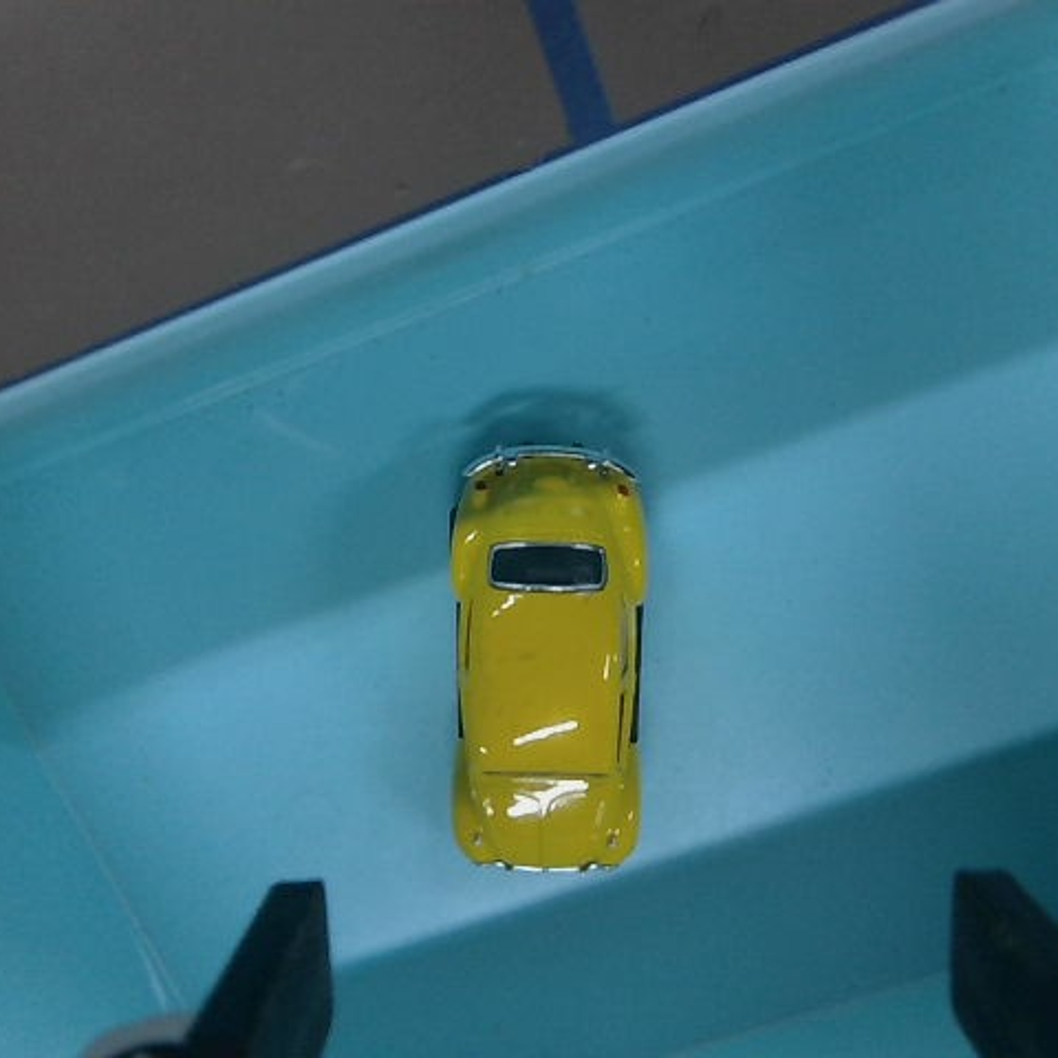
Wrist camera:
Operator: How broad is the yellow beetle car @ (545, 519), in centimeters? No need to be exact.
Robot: about 4 centimetres
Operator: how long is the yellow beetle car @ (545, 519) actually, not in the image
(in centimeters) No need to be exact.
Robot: about 10 centimetres
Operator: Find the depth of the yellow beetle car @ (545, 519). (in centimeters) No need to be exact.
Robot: about 22 centimetres
